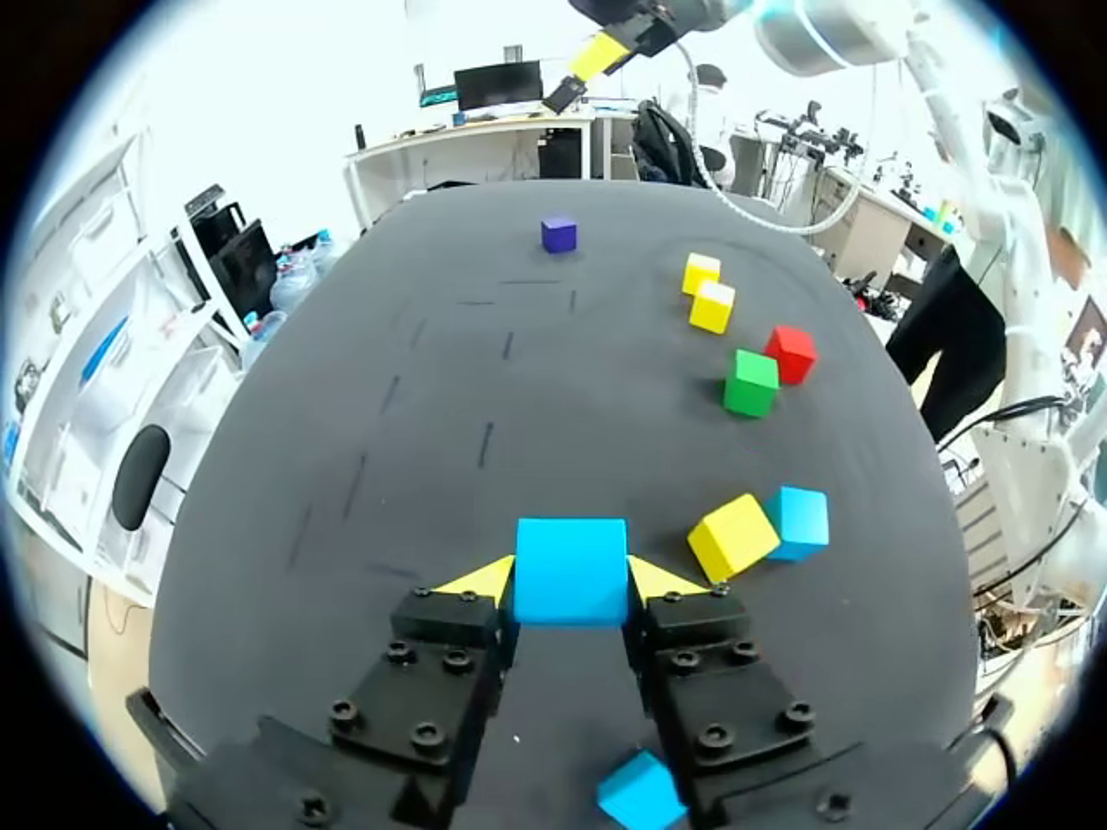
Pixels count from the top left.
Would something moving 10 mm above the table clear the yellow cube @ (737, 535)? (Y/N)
N
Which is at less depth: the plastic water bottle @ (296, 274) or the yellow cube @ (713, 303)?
the yellow cube
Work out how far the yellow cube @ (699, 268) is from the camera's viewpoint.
291 mm
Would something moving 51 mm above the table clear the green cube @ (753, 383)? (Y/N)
Y
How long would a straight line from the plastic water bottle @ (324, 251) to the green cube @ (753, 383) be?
1827 mm
